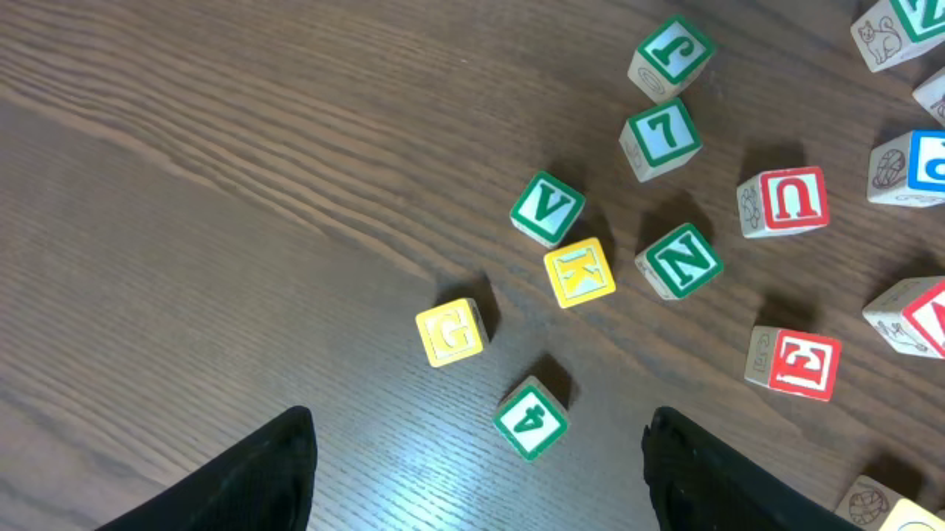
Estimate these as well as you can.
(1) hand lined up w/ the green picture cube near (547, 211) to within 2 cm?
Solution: No
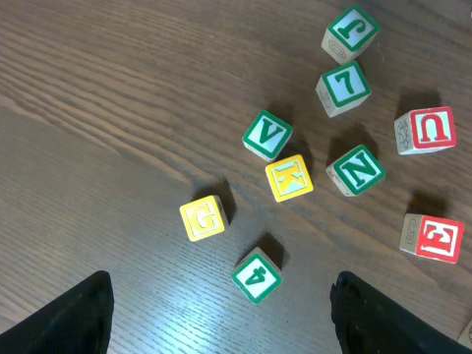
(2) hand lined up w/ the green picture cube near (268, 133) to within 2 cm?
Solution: No
